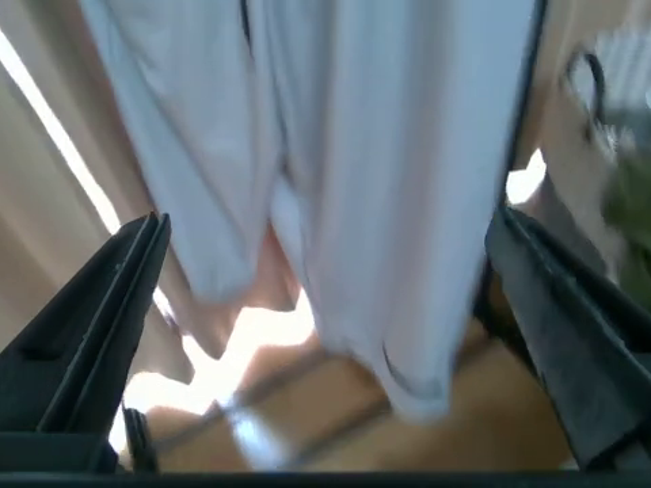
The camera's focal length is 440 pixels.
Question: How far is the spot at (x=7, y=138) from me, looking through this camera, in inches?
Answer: About 17.6 in from the camera.

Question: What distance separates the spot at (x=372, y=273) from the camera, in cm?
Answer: Maybe 51.6 cm.

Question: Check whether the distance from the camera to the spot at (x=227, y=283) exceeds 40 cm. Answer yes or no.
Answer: yes

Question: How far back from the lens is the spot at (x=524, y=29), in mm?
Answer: Looks like 228 mm.

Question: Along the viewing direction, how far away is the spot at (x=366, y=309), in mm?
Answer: Its depth is about 583 mm.

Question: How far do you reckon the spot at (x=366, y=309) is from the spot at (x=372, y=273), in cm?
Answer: About 8.5 cm.

